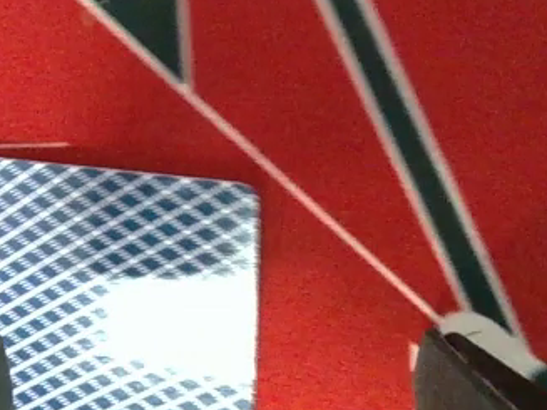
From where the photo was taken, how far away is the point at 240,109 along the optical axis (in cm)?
9.7

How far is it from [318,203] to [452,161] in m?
0.02

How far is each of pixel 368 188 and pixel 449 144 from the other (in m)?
0.01

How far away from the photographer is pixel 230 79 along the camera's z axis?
0.315 feet

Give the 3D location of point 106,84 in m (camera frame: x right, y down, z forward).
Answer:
(-0.026, -0.019, 0.099)

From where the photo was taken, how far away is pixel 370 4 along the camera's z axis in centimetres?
9.0

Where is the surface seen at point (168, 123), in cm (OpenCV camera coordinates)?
(-1.6, -1.3, 10.0)

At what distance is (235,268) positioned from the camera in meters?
0.10

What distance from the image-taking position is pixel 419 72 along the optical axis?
91 millimetres

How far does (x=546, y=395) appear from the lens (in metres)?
0.08

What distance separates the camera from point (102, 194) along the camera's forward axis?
10.4 centimetres

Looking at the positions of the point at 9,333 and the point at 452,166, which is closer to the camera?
the point at 452,166

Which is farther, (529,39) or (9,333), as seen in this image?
(9,333)

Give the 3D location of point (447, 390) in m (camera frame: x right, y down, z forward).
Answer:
(0.022, 0.024, 0.090)

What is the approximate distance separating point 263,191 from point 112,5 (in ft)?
0.12

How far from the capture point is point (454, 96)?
0.300 ft

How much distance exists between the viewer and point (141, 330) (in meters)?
0.11

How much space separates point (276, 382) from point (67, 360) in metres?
0.04
